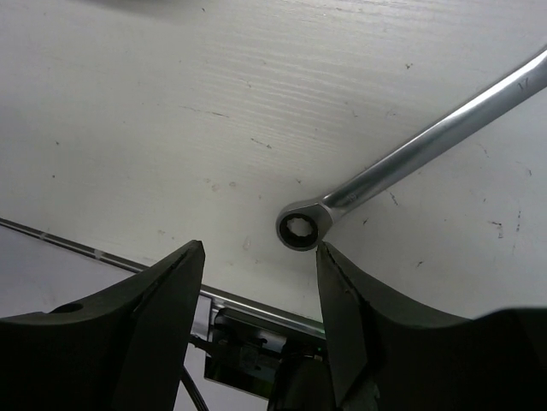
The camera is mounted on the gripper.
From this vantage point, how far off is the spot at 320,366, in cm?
around 27.8 cm
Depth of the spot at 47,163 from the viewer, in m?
around 0.291 m
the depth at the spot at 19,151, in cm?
around 29.4 cm
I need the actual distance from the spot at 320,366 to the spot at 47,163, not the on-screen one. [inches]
around 11.6 in
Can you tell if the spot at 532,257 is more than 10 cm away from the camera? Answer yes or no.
yes
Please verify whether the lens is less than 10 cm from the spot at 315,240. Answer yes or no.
no
